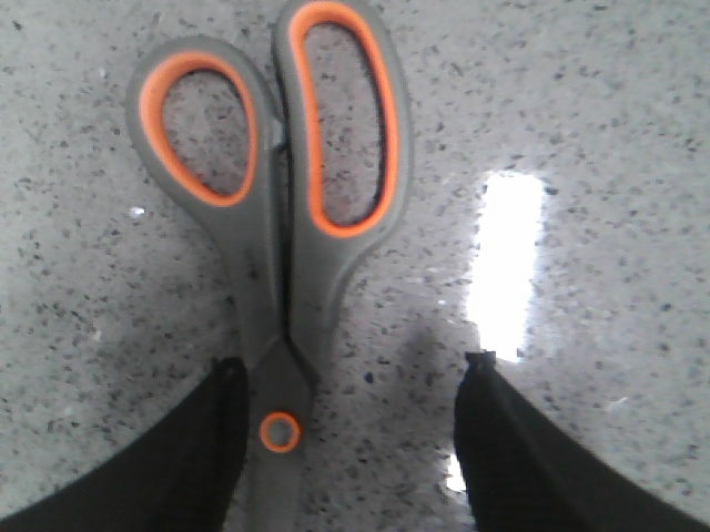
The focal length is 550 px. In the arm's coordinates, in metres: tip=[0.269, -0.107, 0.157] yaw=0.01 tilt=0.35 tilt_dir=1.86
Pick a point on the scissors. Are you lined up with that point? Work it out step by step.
Scissors: pixel (286, 313)
Where the gripper would land: (364, 357)
Offset right in the image: about -0.021 m
Offset up in the image: about 0.012 m
Image right, in the arm's axes = (cos(yaw), sin(yaw)) = (cos(0.01), sin(0.01)) = (1.000, 0.010)
Image up, in the arm's axes = (-sin(yaw), cos(yaw)) = (-0.010, 1.000)
Move = offset right * image right + offset up * image up = -0.021 * (1.000, 0.010) + 0.012 * (-0.010, 1.000) = (-0.021, 0.012) m
Target = tip + move = (0.269, -0.107) + (-0.021, 0.012) = (0.248, -0.095) m
Length of the move = sqrt((-0.021)^2 + 0.012^2) = 0.024 m
Lined up (within 0.02 m)? 0.024 >= 0.02, so no
